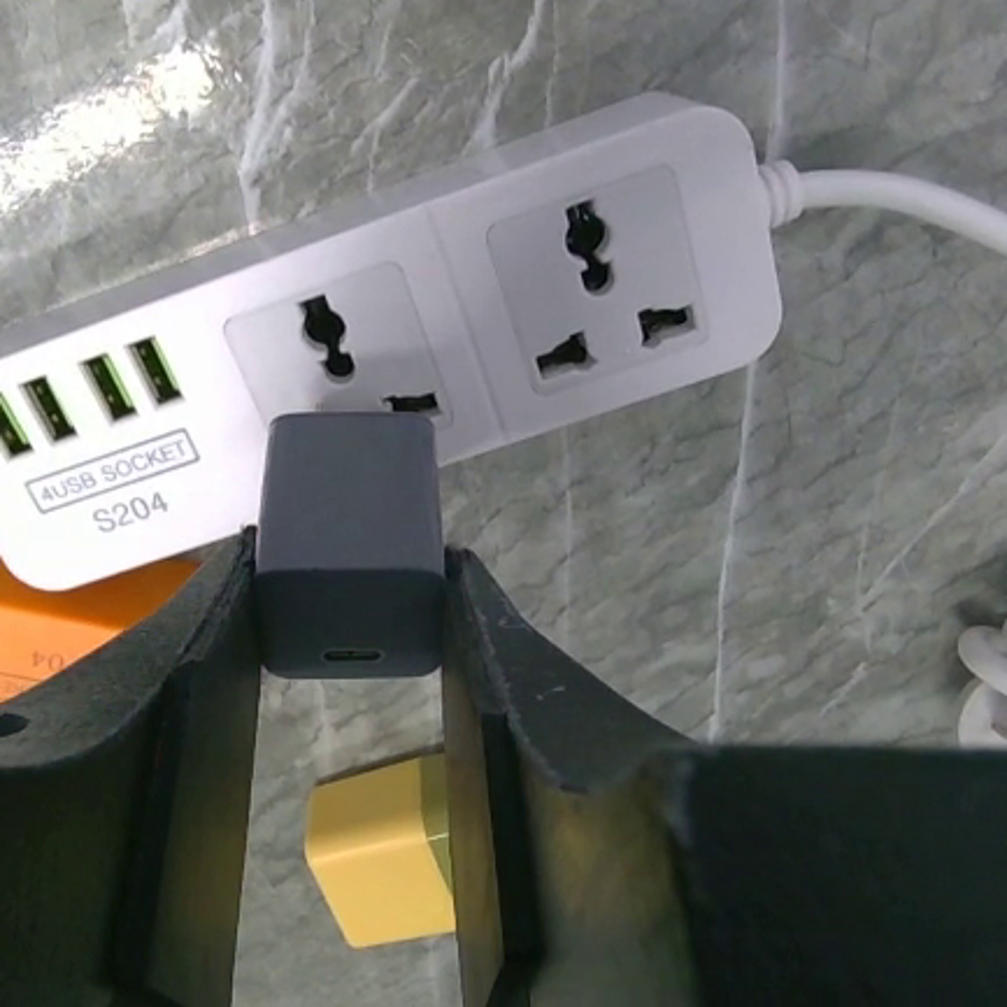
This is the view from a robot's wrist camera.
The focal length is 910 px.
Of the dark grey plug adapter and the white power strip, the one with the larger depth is the white power strip.
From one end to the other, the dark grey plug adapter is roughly 4.2 cm.
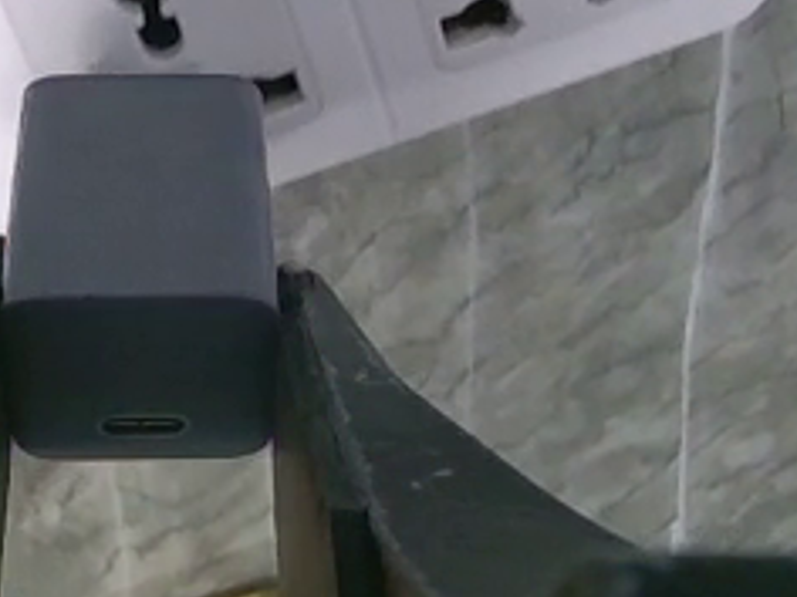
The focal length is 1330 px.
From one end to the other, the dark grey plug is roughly 4.1 cm.
